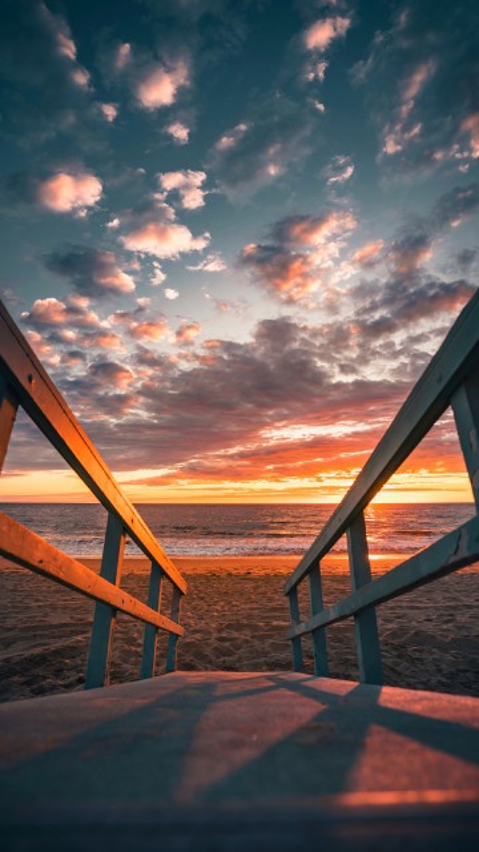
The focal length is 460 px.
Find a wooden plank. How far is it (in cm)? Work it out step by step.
Pixel: (104, 609)
Endpoints: (93, 688), (116, 517)
Size in pixels = sqrt((116 - 93)^2 + (688 - 517)^2) = 173 px
Actual size: about 90.0 cm
Distance from the camera = focal length * actual size / size in pixels = 460 * 90.0 / 173 = 239.3 cm
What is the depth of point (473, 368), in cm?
140.4
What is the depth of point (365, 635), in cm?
223.6
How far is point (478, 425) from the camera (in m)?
1.41
